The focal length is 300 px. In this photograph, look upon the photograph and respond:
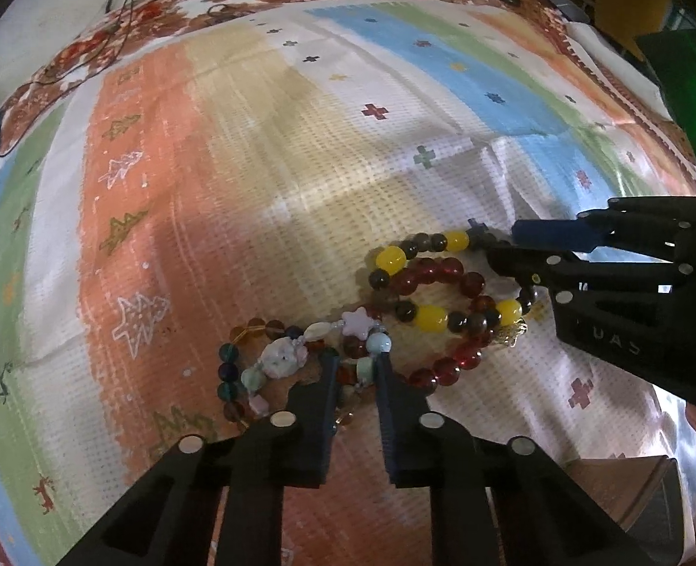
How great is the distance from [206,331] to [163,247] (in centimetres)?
5.8

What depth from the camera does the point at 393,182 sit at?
165 millimetres

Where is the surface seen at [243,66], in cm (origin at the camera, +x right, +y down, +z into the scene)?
(-10.3, -21.1, 22.4)

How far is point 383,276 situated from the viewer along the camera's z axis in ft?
0.452

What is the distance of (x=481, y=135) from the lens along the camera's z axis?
19.0 centimetres

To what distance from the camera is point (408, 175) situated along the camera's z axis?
16.8cm

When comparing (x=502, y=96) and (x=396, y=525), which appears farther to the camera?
(x=502, y=96)

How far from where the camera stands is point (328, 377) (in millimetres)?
100

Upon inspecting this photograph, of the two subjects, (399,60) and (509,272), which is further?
(399,60)

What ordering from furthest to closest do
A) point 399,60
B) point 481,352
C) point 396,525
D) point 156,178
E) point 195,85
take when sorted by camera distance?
point 399,60
point 195,85
point 156,178
point 481,352
point 396,525

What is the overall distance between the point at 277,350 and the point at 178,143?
6.74 inches

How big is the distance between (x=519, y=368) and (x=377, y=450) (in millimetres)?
81

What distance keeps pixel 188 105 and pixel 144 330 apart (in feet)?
0.630

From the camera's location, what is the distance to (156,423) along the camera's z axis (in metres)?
0.110

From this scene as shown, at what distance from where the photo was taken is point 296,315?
13.8 cm

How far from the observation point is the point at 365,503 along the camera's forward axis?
10.5 cm

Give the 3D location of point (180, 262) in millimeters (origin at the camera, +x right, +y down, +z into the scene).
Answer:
(-90, -11, 144)
